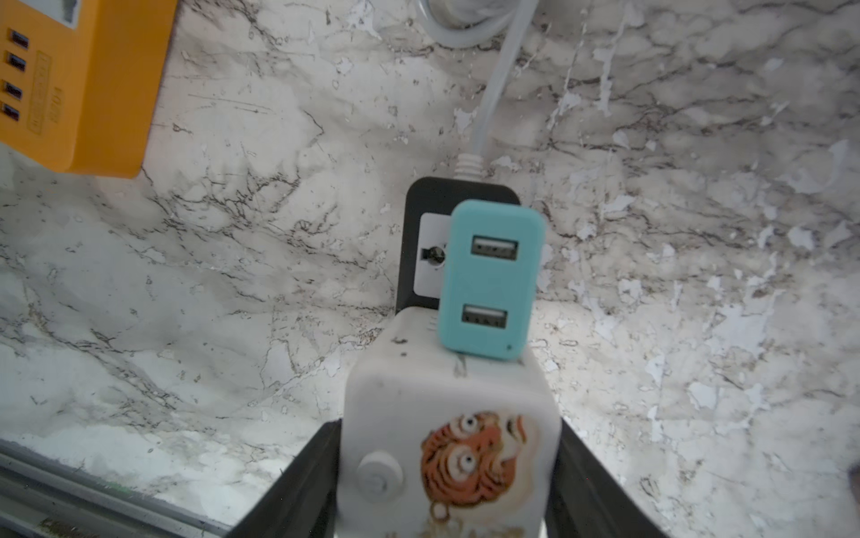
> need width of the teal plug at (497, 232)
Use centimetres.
about 2.4 centimetres
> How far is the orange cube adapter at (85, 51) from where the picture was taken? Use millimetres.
about 132 millimetres
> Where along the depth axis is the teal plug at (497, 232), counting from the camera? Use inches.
about 3.1 inches
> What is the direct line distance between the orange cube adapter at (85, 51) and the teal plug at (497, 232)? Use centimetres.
about 19.5 centimetres
